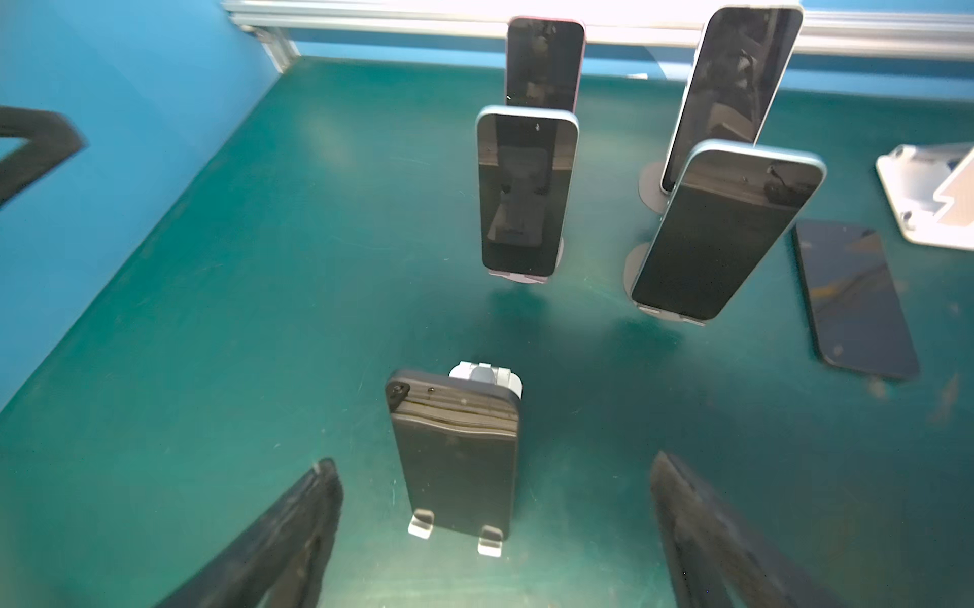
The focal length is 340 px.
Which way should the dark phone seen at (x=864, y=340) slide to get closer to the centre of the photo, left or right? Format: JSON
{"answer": "left"}
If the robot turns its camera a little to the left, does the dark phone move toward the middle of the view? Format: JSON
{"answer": "no"}
